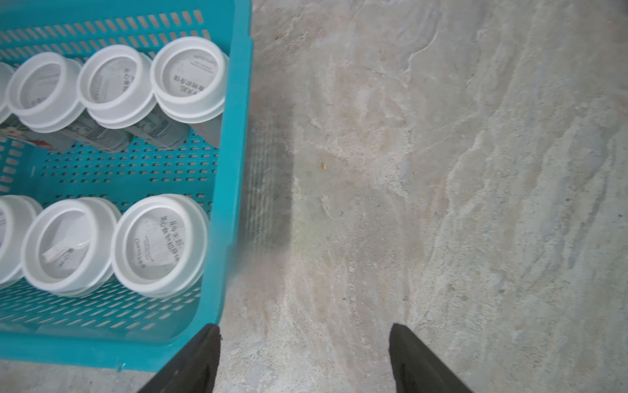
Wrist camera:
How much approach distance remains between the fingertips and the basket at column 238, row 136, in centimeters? 8.3cm
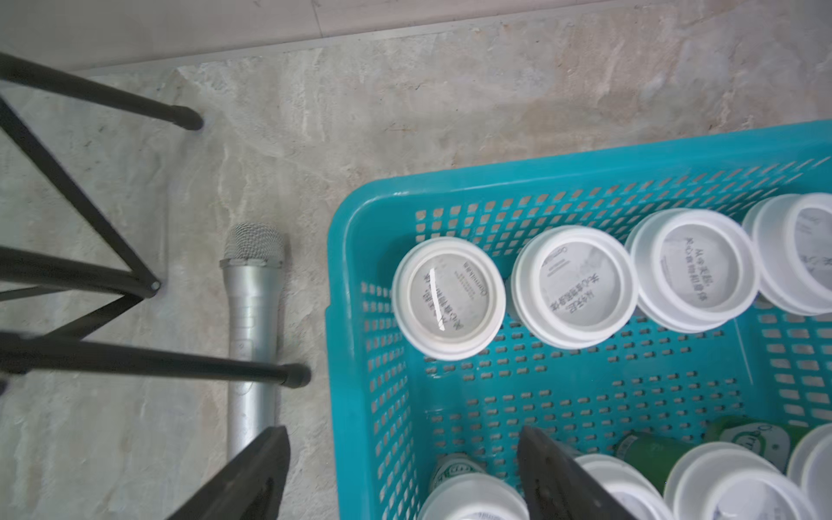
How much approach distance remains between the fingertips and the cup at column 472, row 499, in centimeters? 2.8cm
